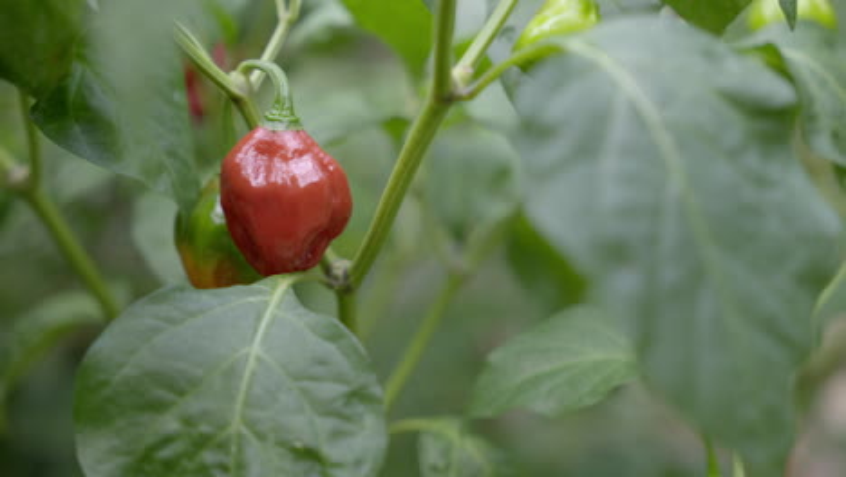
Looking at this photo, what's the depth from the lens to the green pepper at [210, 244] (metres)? 0.362m
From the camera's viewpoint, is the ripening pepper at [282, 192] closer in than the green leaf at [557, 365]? Yes
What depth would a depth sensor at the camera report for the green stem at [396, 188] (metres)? 0.338m
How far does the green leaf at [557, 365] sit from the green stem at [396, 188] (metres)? 0.098m
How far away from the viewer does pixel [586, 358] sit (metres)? 0.407m
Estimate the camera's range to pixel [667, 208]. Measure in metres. 0.272m
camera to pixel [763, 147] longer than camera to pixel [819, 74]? No
